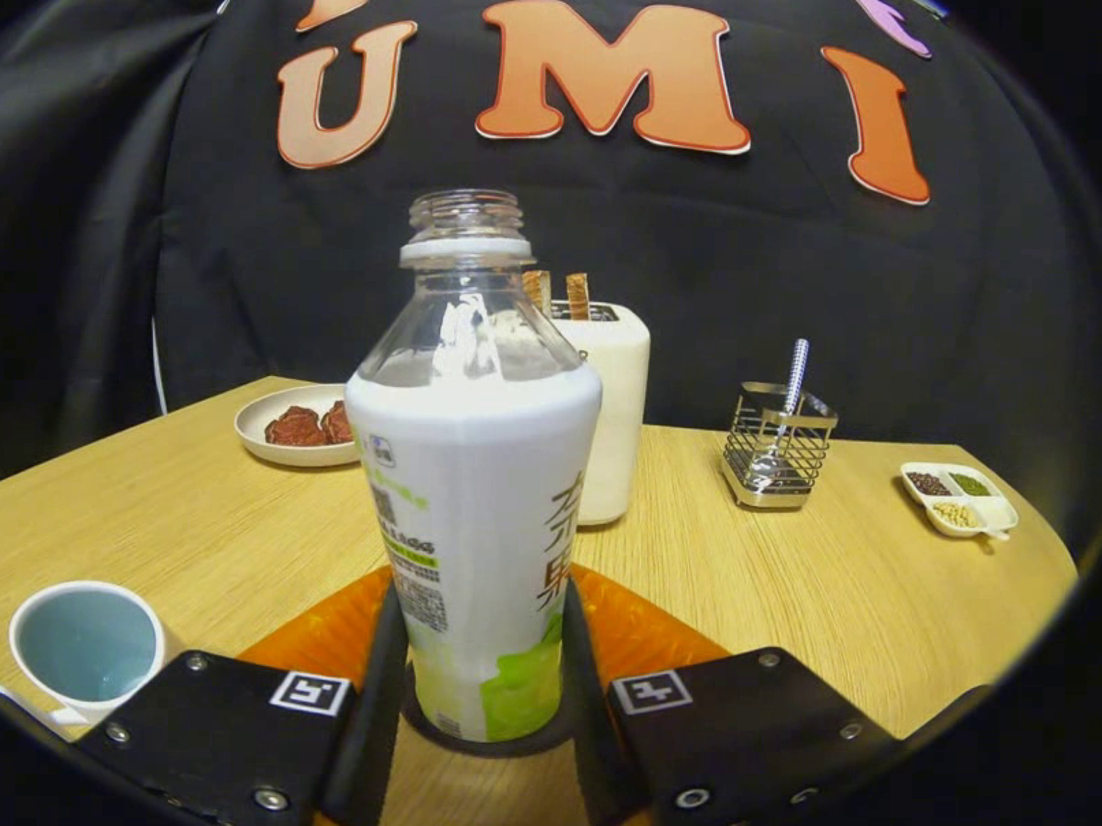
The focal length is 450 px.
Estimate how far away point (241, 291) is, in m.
0.713
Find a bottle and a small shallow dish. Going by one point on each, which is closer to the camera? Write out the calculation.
Bottle: pixel (471, 387), depth ~ 8.0 cm
Small shallow dish: pixel (264, 408), depth ~ 49.0 cm
Depths: 8.0 < 49.0
Closer: bottle
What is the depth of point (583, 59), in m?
0.385
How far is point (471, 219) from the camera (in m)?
0.091
